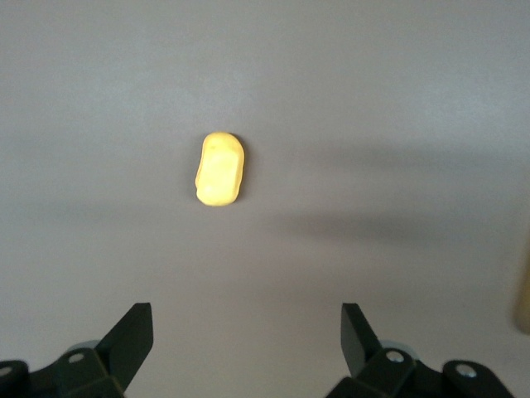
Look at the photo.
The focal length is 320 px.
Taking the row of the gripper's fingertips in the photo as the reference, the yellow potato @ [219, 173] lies above it.
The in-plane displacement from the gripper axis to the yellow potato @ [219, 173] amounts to 1.8 inches to the left and 3.0 inches up.
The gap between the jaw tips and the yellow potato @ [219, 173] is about 9.5 inches.
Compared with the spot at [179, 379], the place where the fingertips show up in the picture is higher.
